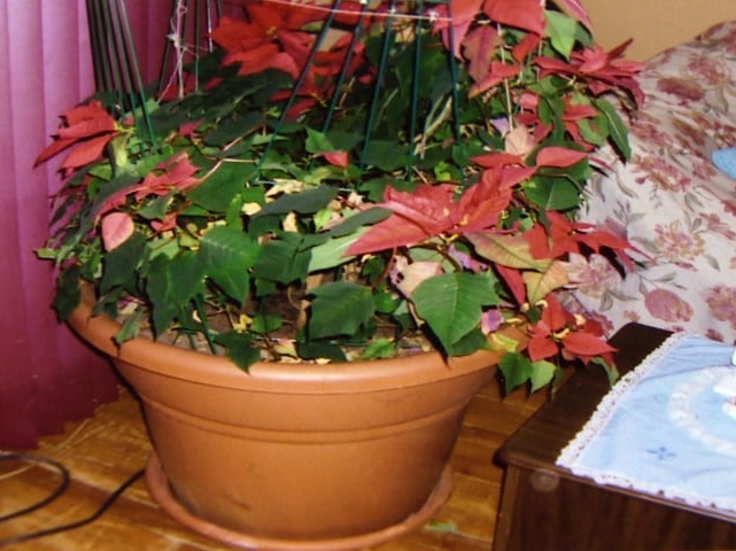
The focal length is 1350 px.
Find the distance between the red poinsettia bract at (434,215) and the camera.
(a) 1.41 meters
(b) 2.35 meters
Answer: (a)
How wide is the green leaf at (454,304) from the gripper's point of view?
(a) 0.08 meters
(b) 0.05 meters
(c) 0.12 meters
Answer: (a)
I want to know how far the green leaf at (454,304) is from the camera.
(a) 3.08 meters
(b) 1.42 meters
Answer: (b)
